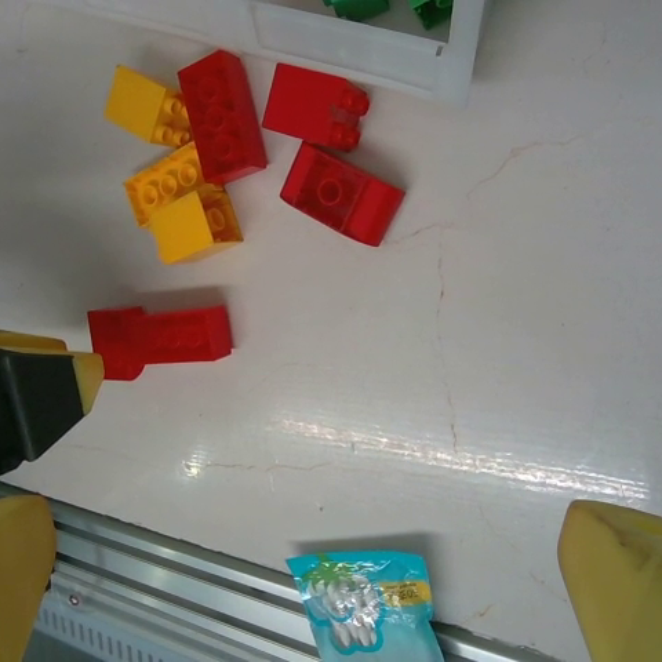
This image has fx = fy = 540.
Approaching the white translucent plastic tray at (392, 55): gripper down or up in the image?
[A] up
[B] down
A
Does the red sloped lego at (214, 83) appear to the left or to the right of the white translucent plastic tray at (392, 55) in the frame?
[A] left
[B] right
A
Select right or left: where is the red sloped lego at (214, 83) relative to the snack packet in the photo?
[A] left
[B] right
A
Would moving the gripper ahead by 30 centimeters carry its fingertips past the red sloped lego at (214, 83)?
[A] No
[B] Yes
B
